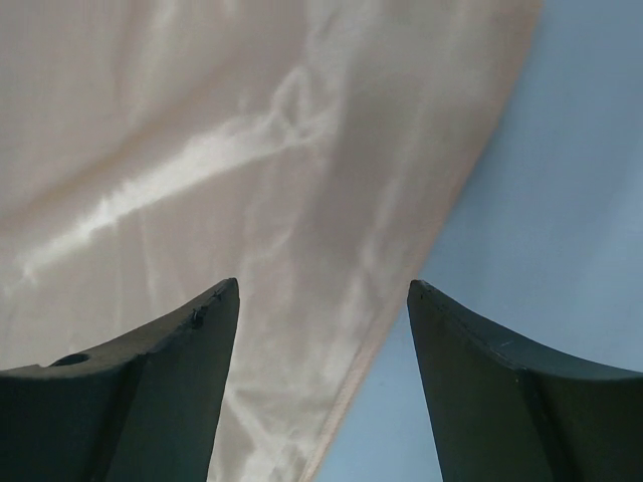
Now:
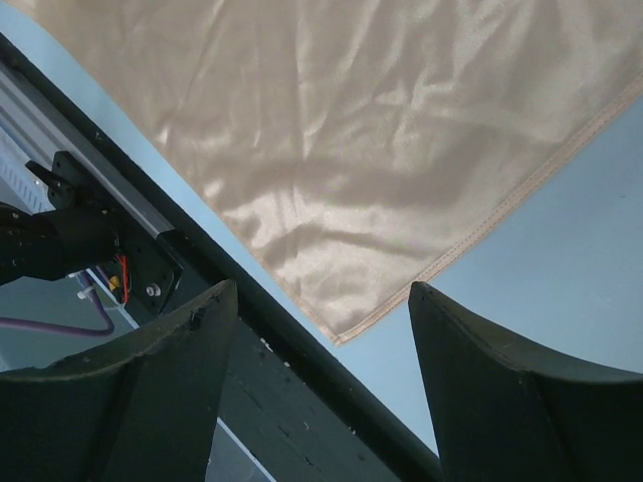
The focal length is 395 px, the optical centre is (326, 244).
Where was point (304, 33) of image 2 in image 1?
hidden
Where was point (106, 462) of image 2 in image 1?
on the gripper
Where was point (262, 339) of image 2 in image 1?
out of view
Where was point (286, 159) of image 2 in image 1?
out of view
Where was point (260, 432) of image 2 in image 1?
out of view
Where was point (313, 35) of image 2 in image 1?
hidden
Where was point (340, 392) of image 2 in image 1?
out of view
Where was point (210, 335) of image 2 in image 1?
on the gripper
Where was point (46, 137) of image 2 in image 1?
out of view
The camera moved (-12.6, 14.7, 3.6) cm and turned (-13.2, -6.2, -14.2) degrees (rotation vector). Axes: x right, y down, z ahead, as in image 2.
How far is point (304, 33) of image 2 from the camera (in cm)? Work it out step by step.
In image 1: hidden, so can't triangulate
Estimated depth ≈ 26.1 cm
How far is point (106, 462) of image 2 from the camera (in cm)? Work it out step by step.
In image 1: it moves with the camera, so can't triangulate
Estimated depth ≈ 6.7 cm
